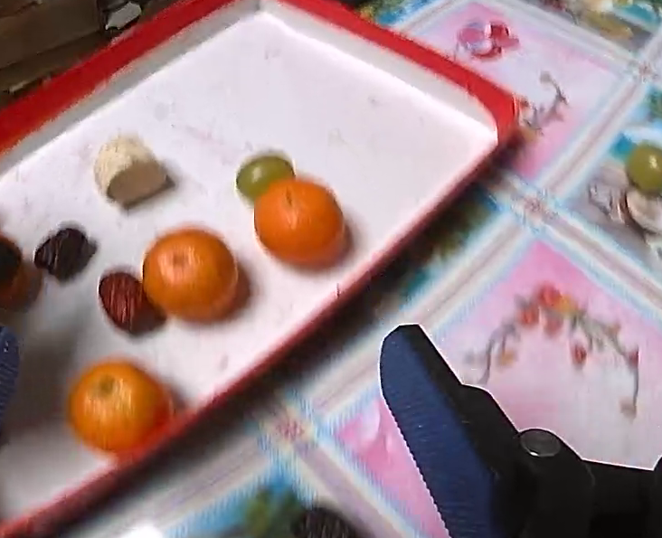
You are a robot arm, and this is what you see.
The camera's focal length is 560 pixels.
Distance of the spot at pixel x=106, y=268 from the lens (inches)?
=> 9 in
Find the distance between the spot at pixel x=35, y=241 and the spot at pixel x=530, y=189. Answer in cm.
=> 25 cm
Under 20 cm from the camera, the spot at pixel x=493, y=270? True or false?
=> false
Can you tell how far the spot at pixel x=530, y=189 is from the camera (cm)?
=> 26 cm
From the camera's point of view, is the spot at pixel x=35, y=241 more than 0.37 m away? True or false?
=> false
